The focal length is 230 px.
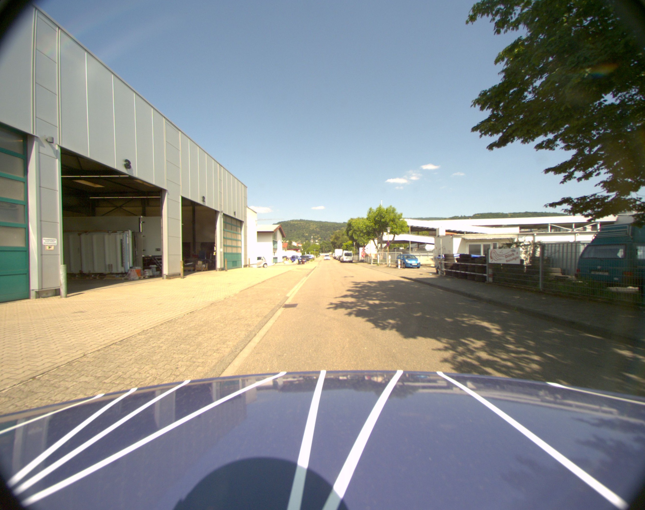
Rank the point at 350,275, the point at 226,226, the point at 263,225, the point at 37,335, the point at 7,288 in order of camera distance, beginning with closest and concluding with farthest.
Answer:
the point at 37,335 → the point at 7,288 → the point at 350,275 → the point at 226,226 → the point at 263,225

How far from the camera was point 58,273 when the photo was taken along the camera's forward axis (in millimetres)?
6772

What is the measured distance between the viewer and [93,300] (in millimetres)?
7346

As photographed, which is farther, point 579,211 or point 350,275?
point 350,275

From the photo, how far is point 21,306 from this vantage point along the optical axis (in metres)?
6.38

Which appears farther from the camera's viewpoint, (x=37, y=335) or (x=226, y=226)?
(x=226, y=226)

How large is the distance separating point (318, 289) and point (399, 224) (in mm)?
30482

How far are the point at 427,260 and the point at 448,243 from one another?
1321 cm

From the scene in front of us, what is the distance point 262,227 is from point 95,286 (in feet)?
90.6

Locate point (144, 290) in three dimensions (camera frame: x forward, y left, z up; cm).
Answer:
(941, 744, -137)

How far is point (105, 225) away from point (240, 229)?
10220 millimetres

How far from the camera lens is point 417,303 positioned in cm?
757

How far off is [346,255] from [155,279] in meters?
33.9

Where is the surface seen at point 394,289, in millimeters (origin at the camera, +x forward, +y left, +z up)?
(10265, -3187, -1453)

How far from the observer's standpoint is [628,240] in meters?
7.83

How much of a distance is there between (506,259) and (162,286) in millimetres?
14997

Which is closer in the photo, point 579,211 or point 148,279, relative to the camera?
point 579,211

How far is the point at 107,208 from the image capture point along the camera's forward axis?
2428cm

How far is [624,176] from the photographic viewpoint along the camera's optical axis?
6.26 metres

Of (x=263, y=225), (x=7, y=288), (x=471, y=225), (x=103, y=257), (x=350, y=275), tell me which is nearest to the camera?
(x=7, y=288)

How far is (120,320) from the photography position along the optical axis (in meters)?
5.41

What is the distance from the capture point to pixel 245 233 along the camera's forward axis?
23.4 metres

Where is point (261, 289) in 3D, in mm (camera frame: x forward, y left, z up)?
(10756, 2948, -1521)
